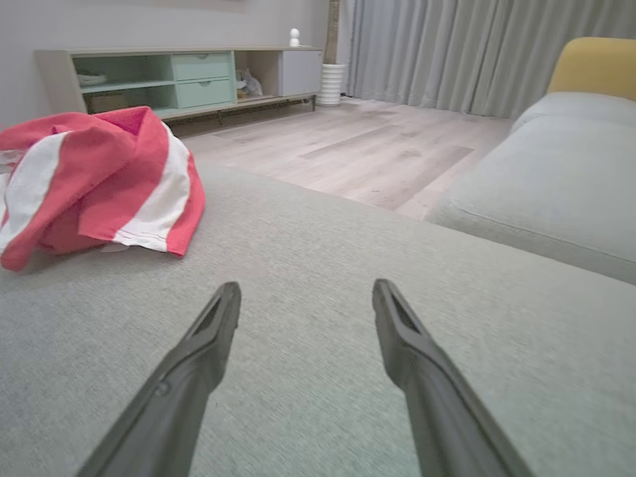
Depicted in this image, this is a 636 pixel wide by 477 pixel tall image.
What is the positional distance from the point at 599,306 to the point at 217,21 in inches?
111.10

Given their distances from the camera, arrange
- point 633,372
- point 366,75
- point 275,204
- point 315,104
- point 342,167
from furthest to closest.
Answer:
point 366,75
point 315,104
point 342,167
point 275,204
point 633,372

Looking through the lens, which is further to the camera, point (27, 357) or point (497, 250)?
point (497, 250)

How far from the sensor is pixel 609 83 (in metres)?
2.055

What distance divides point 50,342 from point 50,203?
0.121 meters

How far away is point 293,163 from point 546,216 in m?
1.413

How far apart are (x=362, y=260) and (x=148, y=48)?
2002 mm

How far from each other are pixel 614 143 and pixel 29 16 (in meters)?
2.421

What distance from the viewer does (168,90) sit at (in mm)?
1963

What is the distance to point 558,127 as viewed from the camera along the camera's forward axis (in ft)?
3.233

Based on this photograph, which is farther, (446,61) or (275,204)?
(446,61)

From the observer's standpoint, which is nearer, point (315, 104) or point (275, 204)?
point (275, 204)

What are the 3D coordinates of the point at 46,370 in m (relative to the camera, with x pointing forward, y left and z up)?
(0.186, 0.171, -0.082)

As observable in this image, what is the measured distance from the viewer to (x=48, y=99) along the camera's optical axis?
171.7cm

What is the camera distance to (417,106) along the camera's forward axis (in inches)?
140.79

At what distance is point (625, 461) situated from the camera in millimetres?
146

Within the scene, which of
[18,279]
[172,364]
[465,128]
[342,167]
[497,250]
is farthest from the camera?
[465,128]

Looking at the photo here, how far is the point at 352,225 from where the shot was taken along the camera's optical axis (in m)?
0.357

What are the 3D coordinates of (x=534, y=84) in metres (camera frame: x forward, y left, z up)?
(2.976, -1.880, 1.334)

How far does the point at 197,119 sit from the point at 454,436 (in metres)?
2.856

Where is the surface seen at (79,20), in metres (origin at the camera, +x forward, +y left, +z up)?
(1.726, 1.281, 1.179)

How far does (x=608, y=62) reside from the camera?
2039 millimetres

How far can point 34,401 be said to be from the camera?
6.64 inches
